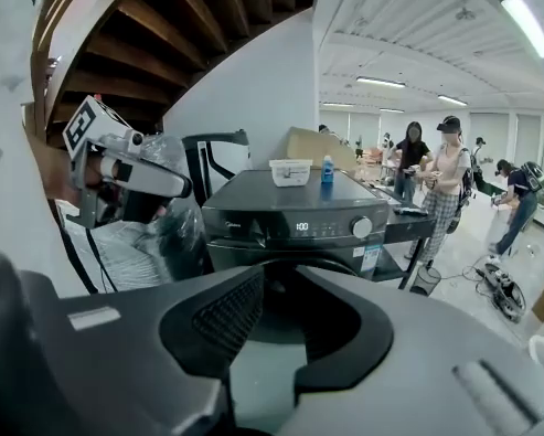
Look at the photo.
### What depth does the camera see the blue bottle at (327, 169) at (centimeters)? Roughly is fine. Format: JSON
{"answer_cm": 65}

### Distance of the lit display at (304, 227) from the lens (centimeters)? Roughly is fine. Format: JSON
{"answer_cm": 48}

### Work out how far the silver dial at (362, 229) is from the camera's viewpoint. (Unit: centimeters) Roughly is fine. Format: JSON
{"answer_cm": 46}

### If you measured from the camera, would pixel (299, 188) or pixel (342, 253) be closer? Format: JSON
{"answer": "pixel (342, 253)"}

### Depth estimate for pixel (404, 214), please. (Unit: centimeters) Roughly is fine. Format: JSON
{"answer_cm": 97}

### How far is pixel (354, 103) from where the picture was taken (centimeters)? Roughly is fine. Format: JSON
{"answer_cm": 451}

### Tell me the distance from the viewpoint to pixel (375, 208). (Unit: centimeters) Roughly is fine. Format: JSON
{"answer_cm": 46}

### Which is further into the scene, pixel (204, 148) or pixel (279, 136)? Format: JSON
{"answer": "pixel (279, 136)"}

